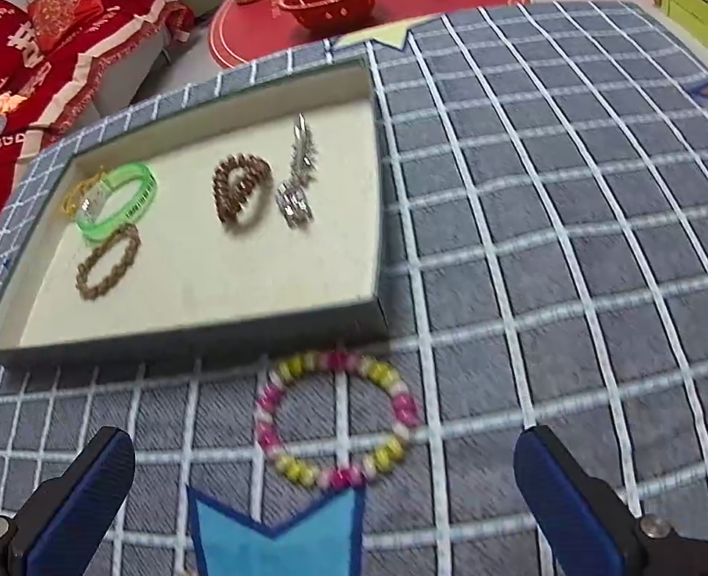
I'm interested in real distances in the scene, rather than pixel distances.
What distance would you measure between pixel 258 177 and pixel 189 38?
2.471 m

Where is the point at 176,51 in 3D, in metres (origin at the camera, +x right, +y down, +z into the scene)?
(-0.911, -1.259, 2.021)

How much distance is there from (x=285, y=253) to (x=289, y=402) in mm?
88

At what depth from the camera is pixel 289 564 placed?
16.0 centimetres

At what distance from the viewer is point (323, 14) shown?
2.074 feet

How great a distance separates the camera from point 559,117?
26.5cm

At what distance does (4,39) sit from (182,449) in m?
2.273

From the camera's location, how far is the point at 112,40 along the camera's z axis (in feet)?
4.432

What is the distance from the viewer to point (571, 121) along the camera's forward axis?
26.1 centimetres

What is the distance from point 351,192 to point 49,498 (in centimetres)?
23.0

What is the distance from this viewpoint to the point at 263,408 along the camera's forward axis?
19.7cm

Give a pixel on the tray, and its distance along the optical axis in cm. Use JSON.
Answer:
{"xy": [196, 330], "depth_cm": 20.0}

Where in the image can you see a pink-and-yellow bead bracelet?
(336, 419)

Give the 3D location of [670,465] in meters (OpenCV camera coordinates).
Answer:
(0.131, 0.070, 0.141)

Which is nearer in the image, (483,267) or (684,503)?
(684,503)

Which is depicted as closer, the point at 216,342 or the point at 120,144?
the point at 216,342

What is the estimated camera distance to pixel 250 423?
0.201 m

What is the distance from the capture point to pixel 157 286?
264mm

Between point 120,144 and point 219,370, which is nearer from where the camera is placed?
point 219,370
